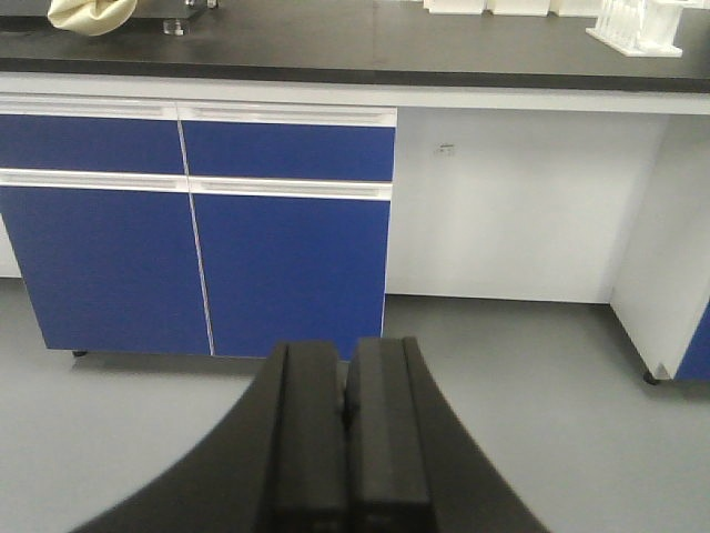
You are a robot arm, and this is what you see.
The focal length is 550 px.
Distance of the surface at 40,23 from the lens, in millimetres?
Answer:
Depth: 1081 millimetres.
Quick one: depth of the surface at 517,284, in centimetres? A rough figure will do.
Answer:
Somewhere near 154 centimetres.
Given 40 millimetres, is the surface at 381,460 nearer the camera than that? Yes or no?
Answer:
No.
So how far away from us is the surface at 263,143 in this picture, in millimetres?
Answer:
The camera is 991 millimetres from the surface at 263,143.
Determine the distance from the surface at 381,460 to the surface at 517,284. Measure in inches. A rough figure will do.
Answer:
Around 61 inches, point to point.
